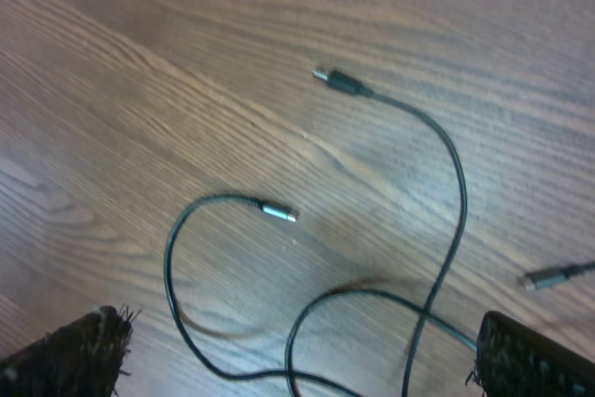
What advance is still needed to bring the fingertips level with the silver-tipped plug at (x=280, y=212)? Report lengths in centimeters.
19.5
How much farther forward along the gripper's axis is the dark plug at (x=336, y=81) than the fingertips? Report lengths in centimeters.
22.9
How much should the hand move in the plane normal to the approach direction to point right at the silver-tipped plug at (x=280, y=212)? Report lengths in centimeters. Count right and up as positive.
(-2.3, -6.5)
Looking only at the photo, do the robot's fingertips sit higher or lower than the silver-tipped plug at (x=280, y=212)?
lower
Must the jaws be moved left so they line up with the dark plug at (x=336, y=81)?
no
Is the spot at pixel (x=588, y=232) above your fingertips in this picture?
yes
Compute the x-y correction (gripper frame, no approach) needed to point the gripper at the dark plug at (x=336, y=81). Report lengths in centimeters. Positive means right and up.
(2.3, 3.6)
